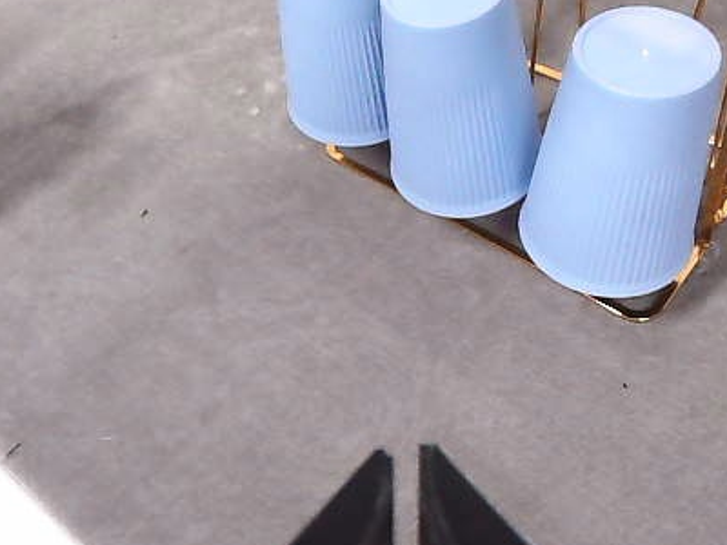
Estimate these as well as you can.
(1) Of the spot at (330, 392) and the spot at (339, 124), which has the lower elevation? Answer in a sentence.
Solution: It's the spot at (330, 392).
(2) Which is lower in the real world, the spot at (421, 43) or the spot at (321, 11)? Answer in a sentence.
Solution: The spot at (321, 11) is lower.
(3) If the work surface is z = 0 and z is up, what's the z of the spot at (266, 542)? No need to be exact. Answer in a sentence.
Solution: It's 0 centimetres up.
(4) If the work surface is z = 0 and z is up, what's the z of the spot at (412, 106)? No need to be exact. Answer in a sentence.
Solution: Its height is 11 centimetres.
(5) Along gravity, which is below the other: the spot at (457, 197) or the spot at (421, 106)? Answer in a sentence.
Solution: The spot at (457, 197) is lower.
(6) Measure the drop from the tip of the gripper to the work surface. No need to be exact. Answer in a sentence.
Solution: The drop is 25 centimetres.
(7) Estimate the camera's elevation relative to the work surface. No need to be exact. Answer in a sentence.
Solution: The camera is at 37 centimetres.
